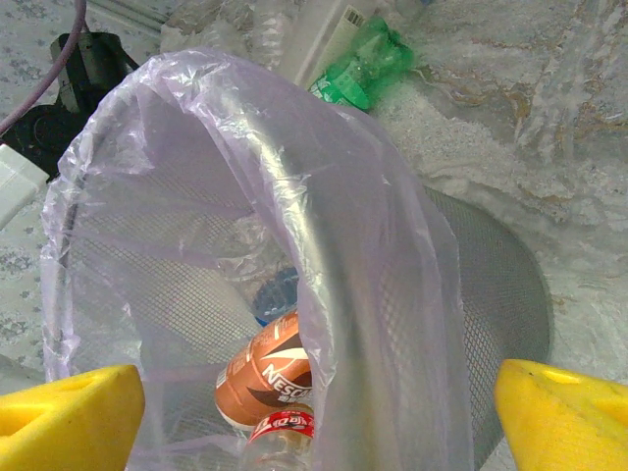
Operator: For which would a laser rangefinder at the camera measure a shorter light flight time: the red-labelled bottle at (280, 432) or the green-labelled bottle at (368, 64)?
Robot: The red-labelled bottle
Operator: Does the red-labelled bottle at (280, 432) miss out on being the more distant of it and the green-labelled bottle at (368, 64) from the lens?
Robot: Yes
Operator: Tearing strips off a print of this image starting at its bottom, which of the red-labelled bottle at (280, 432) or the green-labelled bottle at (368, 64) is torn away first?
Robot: The red-labelled bottle
